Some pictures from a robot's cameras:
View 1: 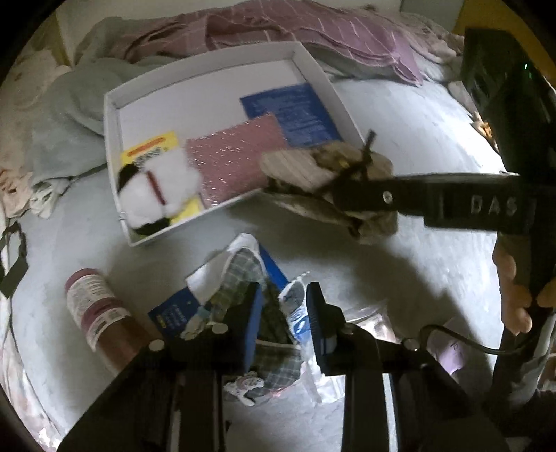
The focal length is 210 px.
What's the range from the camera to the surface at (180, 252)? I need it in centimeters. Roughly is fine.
19 centimetres

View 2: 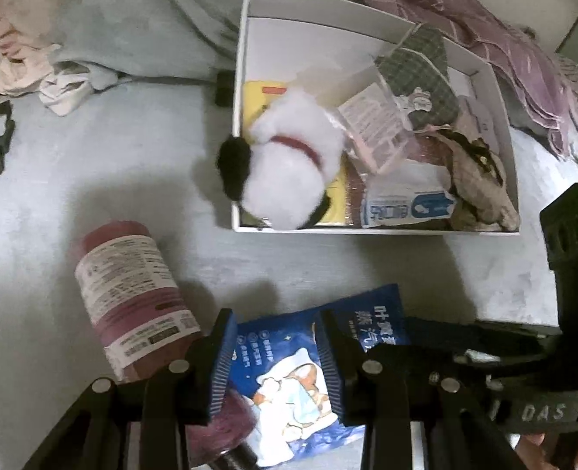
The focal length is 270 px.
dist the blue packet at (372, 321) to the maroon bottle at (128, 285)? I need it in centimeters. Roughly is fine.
15 centimetres

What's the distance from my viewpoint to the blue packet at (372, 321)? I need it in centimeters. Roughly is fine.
17 centimetres

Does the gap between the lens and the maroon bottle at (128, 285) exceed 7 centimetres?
Yes

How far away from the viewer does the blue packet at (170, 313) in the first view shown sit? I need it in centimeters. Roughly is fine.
16 centimetres

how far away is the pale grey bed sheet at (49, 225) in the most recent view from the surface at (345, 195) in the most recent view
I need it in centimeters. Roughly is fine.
24 centimetres

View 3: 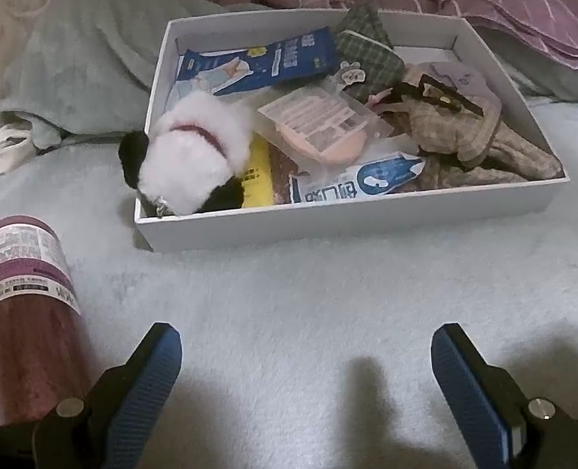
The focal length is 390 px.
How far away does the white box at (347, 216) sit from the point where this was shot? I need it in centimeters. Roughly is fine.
21 centimetres

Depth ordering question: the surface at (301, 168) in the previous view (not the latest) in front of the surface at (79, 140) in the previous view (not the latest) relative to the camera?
Yes

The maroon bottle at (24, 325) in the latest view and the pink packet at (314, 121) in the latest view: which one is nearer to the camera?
The maroon bottle

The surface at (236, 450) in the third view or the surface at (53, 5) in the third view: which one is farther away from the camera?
The surface at (53, 5) in the third view

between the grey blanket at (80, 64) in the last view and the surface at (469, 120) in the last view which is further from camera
The grey blanket at (80, 64) in the last view

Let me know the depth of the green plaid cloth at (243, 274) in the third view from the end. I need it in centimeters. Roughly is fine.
13 centimetres

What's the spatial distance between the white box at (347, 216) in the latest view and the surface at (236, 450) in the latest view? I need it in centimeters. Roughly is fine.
13 centimetres

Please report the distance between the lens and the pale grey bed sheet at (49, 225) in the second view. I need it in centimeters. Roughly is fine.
15 centimetres

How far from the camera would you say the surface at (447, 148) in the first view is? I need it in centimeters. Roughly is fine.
30 centimetres

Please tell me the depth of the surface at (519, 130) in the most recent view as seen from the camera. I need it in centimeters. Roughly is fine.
25 centimetres

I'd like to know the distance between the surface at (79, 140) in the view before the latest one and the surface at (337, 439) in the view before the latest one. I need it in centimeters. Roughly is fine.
33 centimetres

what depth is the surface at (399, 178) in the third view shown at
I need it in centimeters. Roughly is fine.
21 centimetres

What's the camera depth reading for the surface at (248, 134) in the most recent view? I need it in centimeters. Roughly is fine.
21 centimetres

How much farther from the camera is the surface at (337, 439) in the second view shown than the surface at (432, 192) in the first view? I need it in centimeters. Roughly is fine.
7 centimetres

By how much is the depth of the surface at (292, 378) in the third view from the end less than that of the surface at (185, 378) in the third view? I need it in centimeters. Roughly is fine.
3 centimetres

